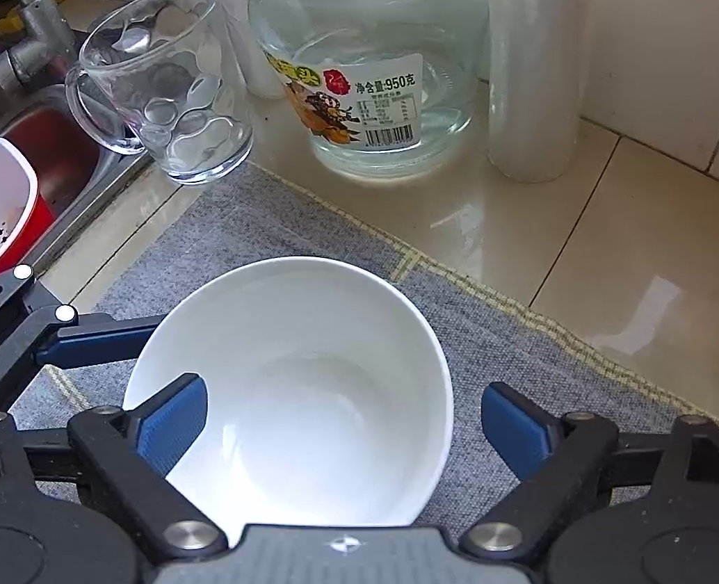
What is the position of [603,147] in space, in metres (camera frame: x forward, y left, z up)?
(0.257, -0.135, 0.078)

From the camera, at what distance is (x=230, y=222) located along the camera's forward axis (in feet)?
0.87

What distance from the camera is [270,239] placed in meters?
0.26

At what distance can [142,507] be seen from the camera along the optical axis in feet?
0.20

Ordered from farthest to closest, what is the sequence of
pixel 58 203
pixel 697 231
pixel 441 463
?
1. pixel 58 203
2. pixel 697 231
3. pixel 441 463

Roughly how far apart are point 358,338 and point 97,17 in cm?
52.5

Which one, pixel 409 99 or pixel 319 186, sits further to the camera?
pixel 319 186

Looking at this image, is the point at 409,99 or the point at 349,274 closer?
the point at 349,274

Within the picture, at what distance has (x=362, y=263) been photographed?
238 millimetres

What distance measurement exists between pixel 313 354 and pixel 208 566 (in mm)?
136

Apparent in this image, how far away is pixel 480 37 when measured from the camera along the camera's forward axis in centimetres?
21.0

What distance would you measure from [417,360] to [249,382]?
6.5cm

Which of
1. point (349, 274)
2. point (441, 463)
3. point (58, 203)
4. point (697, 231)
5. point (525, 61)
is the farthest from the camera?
point (58, 203)

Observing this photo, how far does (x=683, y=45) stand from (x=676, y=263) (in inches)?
4.18

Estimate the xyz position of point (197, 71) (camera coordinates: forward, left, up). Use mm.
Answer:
(227, 78, 106)

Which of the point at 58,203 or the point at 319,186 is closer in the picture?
the point at 319,186

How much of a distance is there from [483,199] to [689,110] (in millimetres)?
124

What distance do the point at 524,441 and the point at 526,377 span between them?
95mm

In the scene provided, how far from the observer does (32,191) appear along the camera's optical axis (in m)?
0.31

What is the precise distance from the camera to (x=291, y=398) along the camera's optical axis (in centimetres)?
18.9

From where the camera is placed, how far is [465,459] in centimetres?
18.7

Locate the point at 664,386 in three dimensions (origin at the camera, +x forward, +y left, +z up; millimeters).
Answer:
(186, -126, -40)

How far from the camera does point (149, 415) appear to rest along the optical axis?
10.4 centimetres
